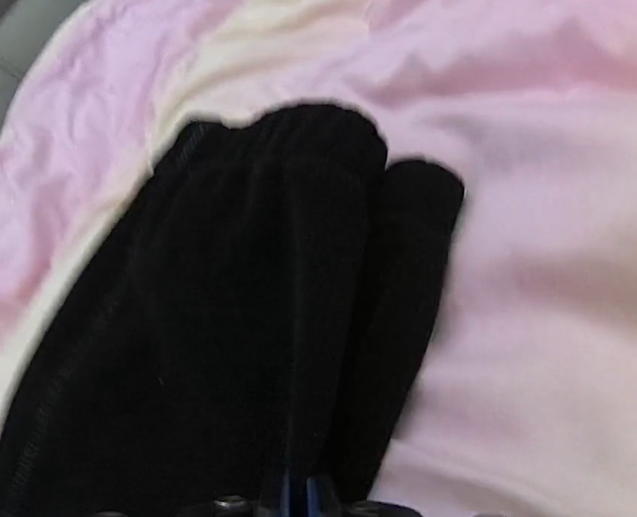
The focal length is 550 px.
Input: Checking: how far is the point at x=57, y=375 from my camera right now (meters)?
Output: 0.224 m
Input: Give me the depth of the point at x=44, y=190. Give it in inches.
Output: 20.6 in
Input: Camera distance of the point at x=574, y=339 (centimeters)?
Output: 12.9 cm
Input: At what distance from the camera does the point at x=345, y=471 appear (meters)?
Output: 0.133 m
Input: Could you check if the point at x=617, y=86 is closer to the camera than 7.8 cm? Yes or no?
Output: No
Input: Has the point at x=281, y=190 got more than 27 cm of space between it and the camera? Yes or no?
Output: No
